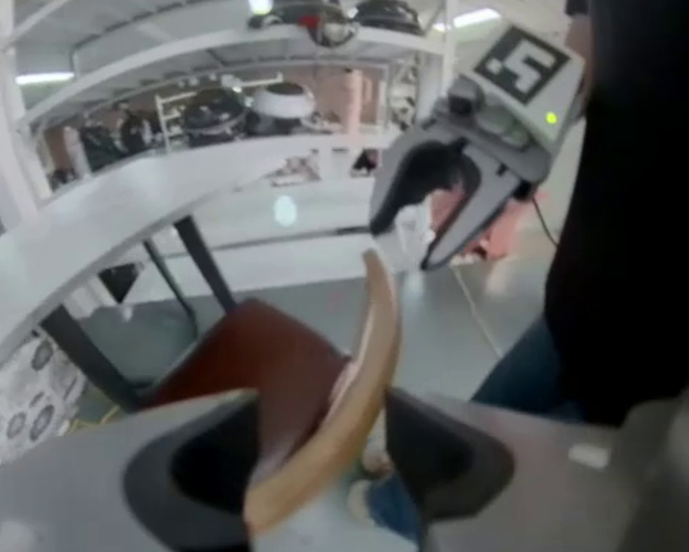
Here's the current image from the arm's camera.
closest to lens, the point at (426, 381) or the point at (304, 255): The point at (426, 381)
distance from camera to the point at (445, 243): 16.3 cm
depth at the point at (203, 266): 50.3 cm
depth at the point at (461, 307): 110.7 cm
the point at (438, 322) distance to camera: 103.9 cm
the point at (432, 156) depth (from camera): 18.5 cm
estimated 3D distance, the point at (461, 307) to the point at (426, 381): 45.9 cm
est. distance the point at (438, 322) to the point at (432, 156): 98.3 cm
